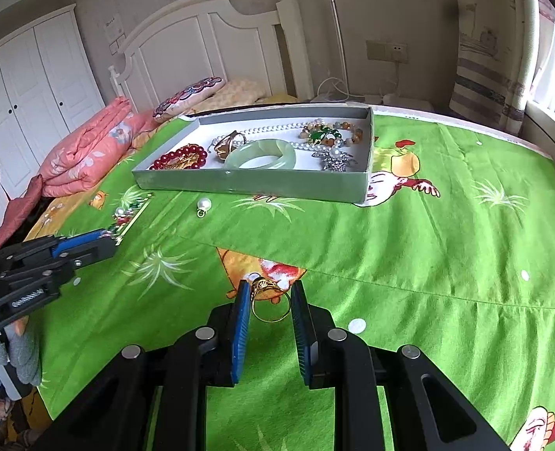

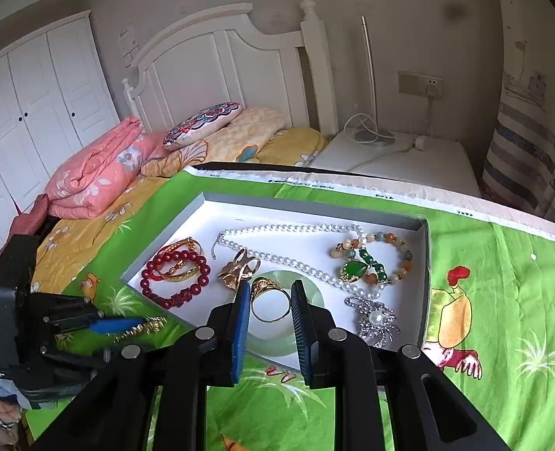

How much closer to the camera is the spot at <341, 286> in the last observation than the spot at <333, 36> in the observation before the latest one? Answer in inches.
21.5 in
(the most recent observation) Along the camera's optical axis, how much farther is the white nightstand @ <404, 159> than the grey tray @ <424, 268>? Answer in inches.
18.5 in
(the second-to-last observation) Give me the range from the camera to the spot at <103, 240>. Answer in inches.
6.3 in
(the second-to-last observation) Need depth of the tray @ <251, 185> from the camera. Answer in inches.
8.8 in
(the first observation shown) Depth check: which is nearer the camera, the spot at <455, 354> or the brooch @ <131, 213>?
The spot at <455, 354>
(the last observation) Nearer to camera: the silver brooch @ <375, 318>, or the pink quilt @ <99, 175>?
The silver brooch
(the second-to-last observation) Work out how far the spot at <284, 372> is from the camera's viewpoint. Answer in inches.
4.4 in
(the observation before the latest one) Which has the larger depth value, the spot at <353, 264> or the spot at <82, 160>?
The spot at <82, 160>
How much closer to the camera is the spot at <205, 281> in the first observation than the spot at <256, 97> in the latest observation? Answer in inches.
32.6 in
